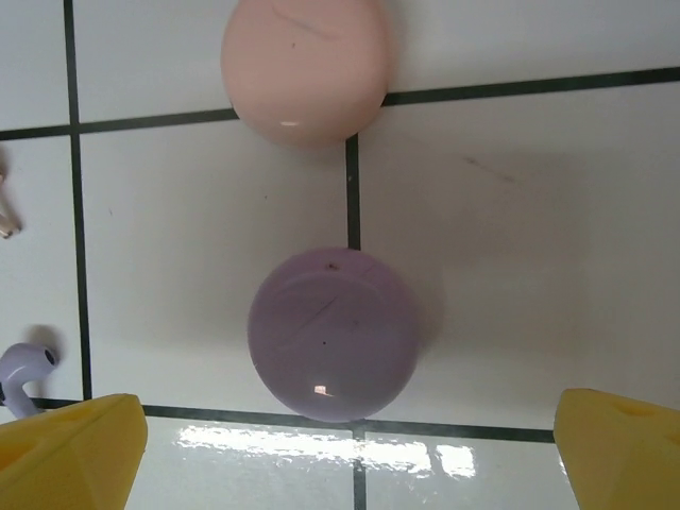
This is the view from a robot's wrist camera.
The correct sideways move for the gripper to avoid the pink round case @ 305,69 is to the right.
Vertical direction in the photo, the pink round case @ 305,69 to the purple round case @ 332,335: down.
